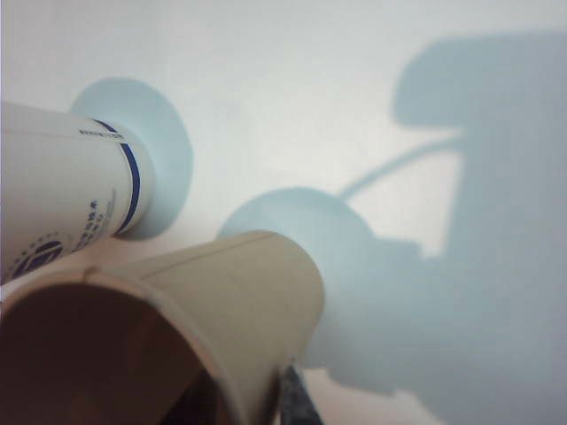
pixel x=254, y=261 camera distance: 0.12 m
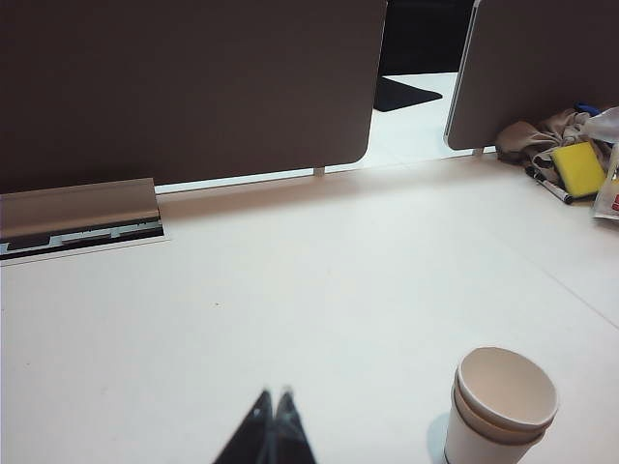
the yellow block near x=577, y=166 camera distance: 0.85 m
